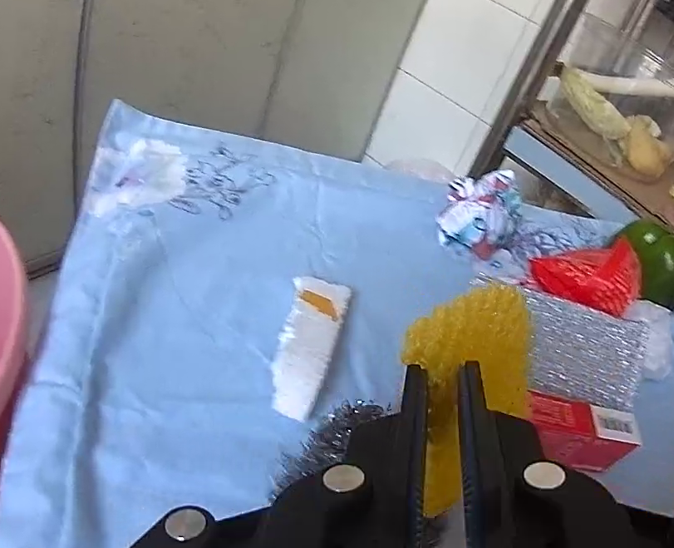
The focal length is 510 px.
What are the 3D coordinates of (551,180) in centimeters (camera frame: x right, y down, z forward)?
(26.1, -11.6, 58.3)

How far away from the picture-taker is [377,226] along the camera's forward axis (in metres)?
0.385

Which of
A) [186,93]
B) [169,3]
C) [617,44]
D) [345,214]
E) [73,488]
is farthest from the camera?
[186,93]

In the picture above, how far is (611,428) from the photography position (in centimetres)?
24.4

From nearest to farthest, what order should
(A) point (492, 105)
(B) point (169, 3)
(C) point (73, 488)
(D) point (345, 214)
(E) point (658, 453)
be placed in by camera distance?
(C) point (73, 488) → (E) point (658, 453) → (D) point (345, 214) → (B) point (169, 3) → (A) point (492, 105)

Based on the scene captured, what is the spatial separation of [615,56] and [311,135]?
2.310 ft

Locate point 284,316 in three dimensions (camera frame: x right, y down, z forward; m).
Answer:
(-0.031, 0.025, 0.300)

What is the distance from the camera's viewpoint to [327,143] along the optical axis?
1.172 metres

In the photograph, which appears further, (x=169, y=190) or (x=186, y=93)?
(x=186, y=93)

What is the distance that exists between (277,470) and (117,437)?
0.077 m

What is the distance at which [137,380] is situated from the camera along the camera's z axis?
23.9cm

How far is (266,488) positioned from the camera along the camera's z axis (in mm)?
219

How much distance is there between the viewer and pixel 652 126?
1.927 ft

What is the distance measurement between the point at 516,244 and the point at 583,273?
124mm

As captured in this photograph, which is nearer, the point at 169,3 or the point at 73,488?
the point at 73,488

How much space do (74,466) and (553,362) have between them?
269mm

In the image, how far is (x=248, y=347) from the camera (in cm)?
27.6

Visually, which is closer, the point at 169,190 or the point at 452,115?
the point at 169,190

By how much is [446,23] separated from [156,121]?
2.821ft

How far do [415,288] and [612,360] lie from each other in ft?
0.465

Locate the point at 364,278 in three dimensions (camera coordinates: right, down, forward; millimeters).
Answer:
(18, 3, 342)

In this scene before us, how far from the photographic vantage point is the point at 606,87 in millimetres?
586

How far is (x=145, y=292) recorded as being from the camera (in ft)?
0.912
